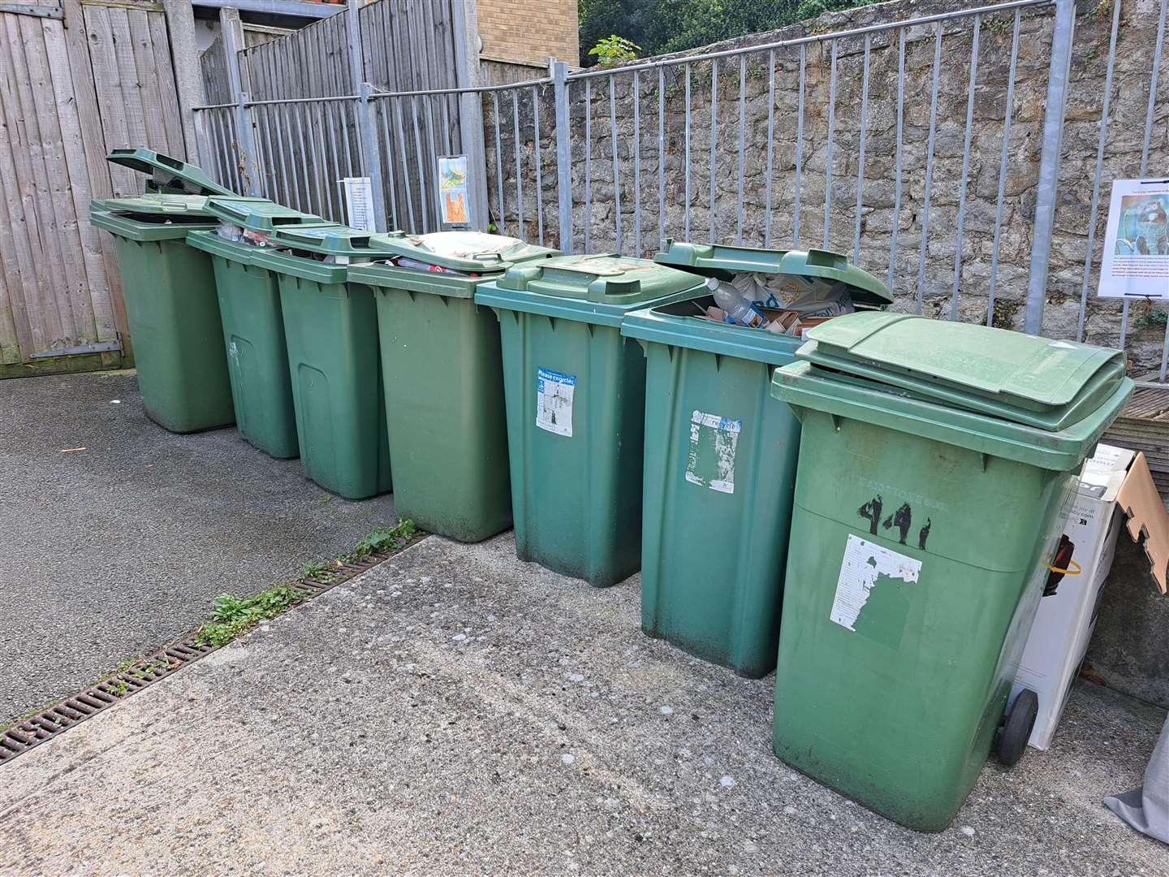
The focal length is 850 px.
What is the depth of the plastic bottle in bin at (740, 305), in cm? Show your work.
Endpoints: (708, 279), (761, 328)
Real span ≈ 25.2 cm
Apparent span = √((761 - 708)² + (328 - 279)²) = 72 px
Distance = focal length × real span / apparent span = 850 × 25.2 / 72 = 297.5 cm
